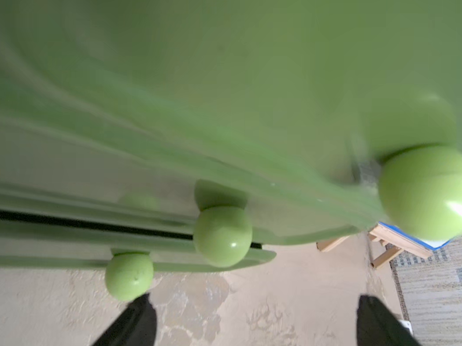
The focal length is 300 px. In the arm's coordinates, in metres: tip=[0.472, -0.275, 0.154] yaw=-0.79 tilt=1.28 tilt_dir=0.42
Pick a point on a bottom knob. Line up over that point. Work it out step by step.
Bottom knob: at (128, 276)
Where the gripper would land: (81, 340)
Offset right in the picture ≈ -0.007 m (measured in the arm's xy plane; from this camera angle, the point appears right of the landing spot)
Offset up in the picture ≈ 0.021 m
Picture right, in the arm's axes = (cos(yaw), sin(yaw)) = (cos(-0.79), sin(-0.79)) = (0.704, -0.710)
Picture up, in the arm's axes = (-sin(yaw), cos(yaw)) = (0.710, 0.704)
Move = offset right × picture right + offset up × picture up = -0.007 × (0.704, -0.710) + 0.021 × (0.710, 0.704) = (0.010, 0.020) m
Target = tip + move = (0.472, -0.275) + (0.010, 0.020) = (0.482, -0.255) m
Length of the move = √(0.010² + 0.020²) = 0.022 m
Lined up to begin with (within 0.02 m)? 0.022 ≥ 0.02, so no
